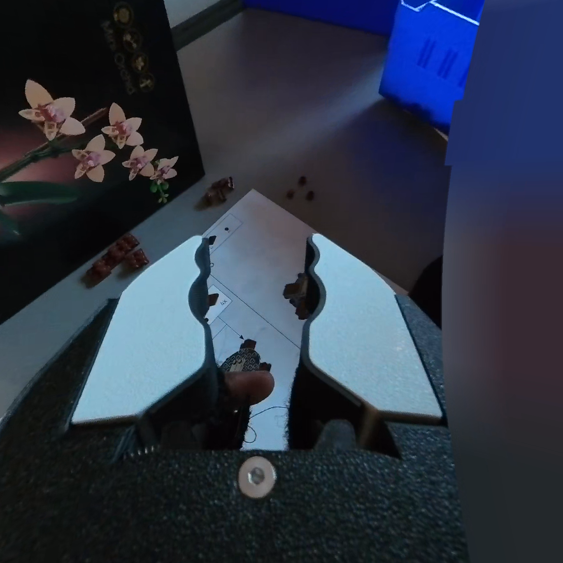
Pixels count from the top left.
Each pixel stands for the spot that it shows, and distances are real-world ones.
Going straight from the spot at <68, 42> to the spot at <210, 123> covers 20.6 centimeters.
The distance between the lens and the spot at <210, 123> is 34.7 centimeters.
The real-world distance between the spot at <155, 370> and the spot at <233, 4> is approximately 58.4 centimeters.
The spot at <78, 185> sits 21.2 centimeters from the camera.
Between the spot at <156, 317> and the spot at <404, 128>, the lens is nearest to the spot at <156, 317>.
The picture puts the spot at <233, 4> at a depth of 44.7 centimeters.
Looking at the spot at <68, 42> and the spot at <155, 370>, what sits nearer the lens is the spot at <155, 370>.
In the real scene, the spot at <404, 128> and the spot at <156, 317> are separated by 36.9 centimeters, point to point.
